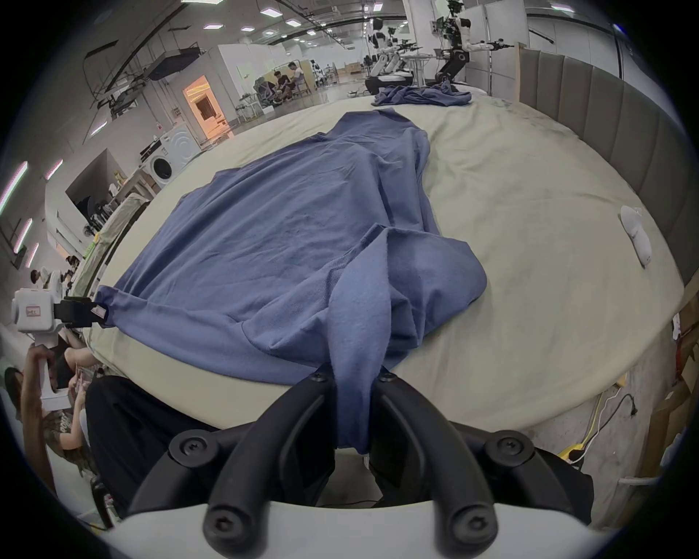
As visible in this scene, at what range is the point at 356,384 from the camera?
0.083 metres

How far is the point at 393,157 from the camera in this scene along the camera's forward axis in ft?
0.840

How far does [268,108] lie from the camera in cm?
412.2

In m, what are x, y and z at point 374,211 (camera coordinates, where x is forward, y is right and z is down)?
(0.205, 0.025, -0.070)

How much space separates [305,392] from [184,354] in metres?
0.192

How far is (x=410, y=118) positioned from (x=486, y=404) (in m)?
0.556

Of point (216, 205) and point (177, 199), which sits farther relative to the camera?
point (177, 199)

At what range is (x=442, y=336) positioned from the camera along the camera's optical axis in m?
0.135

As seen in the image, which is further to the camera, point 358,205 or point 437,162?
point 437,162

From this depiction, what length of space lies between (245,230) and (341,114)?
0.547m

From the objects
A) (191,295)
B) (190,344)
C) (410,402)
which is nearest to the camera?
(410,402)

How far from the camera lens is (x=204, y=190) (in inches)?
15.42

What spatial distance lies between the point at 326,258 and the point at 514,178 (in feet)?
0.938

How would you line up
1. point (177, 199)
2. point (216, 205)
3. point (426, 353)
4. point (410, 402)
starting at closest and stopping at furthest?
1. point (410, 402)
2. point (426, 353)
3. point (216, 205)
4. point (177, 199)

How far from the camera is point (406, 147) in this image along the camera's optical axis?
0.869ft

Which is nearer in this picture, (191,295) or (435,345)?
(435,345)

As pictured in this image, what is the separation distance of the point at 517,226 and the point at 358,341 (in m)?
0.208

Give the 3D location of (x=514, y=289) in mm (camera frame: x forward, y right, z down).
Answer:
(137, 137, 8)

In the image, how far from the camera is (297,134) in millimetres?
462

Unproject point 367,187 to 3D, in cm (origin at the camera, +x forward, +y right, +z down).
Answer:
(22.3, 2.1, -10.6)

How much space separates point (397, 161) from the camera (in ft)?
0.791

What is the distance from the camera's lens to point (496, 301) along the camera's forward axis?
13.7 cm

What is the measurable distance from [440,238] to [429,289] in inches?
1.96
